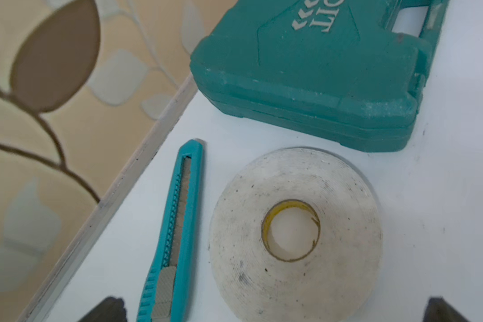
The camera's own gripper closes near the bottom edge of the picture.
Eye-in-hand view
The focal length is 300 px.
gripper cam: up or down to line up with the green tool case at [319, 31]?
up
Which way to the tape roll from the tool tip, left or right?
right
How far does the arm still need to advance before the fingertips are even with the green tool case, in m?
approx. 0.189 m
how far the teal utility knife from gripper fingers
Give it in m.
approx. 0.155 m
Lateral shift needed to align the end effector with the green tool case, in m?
0.037 m right
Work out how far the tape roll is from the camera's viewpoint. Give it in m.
approx. 0.209 m
